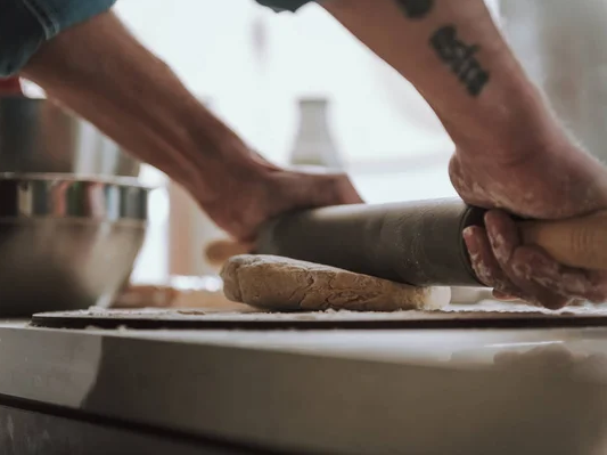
(1) distance from camera to the dough in meters?
Solution: Approximately 0.982 metres.
(2) At what distance from the camera does the white bottle appear in meters?
Solution: Approximately 1.836 metres.
(3) Check whether the surface at (x=60, y=198) lies at a greater depth than the surface at (x=513, y=126). Return a boolean.
Solution: True
(4) Camera distance of the surface at (x=369, y=390) in meters?
Solution: Approximately 0.720 metres.
(5) In this picture, how far from the camera is the surface at (x=351, y=16) in meters?
Solution: Approximately 0.875 metres.
